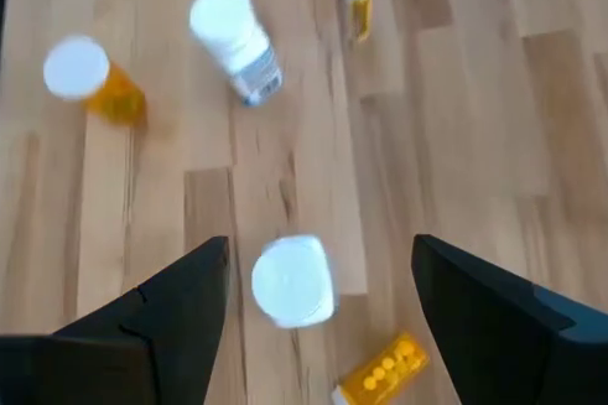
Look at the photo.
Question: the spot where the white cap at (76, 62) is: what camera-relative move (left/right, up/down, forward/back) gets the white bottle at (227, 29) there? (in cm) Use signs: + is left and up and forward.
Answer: 11.0, -0.9, 3.6

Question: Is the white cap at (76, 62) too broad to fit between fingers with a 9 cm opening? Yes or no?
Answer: no

